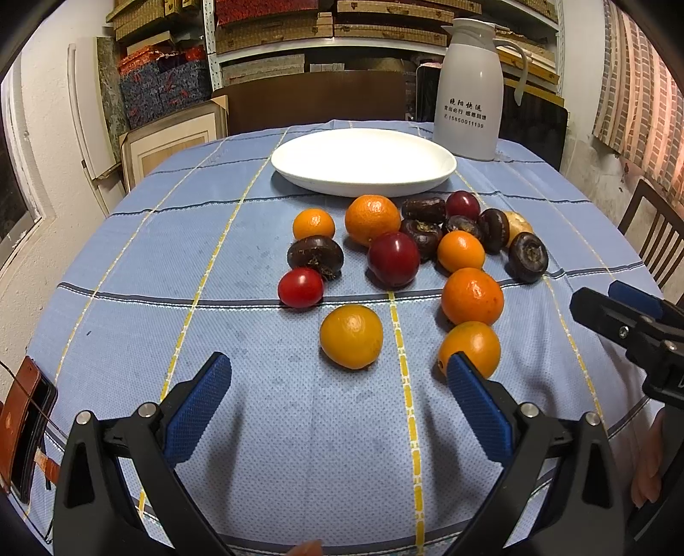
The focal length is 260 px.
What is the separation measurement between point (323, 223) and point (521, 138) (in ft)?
5.859

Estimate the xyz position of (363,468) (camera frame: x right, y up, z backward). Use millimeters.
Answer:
(13, -97, -111)

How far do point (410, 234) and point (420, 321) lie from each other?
0.253 feet

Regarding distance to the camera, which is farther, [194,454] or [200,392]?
[194,454]

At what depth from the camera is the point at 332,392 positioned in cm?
14.4

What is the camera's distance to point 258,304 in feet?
0.633

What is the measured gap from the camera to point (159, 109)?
0.927 m

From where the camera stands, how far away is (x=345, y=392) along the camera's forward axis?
14.4 cm

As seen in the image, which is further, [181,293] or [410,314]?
[181,293]

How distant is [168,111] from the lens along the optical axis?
0.951 m

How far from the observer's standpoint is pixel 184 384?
7.9 cm

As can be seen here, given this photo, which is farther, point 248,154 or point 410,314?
point 248,154

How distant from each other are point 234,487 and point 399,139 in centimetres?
49.6

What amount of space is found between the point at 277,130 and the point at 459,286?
1.992 feet

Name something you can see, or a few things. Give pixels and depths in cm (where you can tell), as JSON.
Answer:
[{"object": "small red fruit", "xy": [300, 288], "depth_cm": 17.4}, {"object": "blue checked tablecloth", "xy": [299, 428], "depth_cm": 12.8}, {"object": "brown case", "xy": [22, 424]}, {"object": "empty white oval plate", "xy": [364, 161], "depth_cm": 37.5}, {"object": "chair", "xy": [654, 240]}, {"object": "white thermos jug", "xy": [468, 92], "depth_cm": 33.9}]

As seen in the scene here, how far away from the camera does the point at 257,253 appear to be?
0.234 meters

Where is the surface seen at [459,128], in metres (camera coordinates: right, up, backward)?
(0.229, 0.287, -0.396)

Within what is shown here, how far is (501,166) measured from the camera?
410mm
